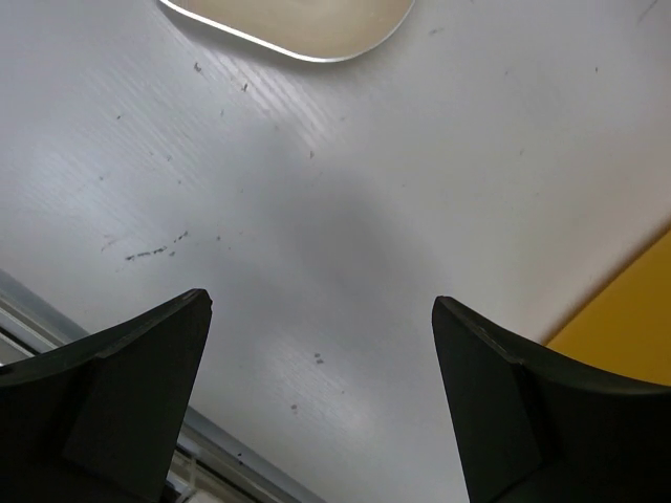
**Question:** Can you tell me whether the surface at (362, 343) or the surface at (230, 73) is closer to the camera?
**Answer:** The surface at (230, 73).

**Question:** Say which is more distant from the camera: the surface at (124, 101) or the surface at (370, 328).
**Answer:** The surface at (370, 328).

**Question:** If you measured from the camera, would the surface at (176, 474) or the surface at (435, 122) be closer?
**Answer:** The surface at (435, 122).

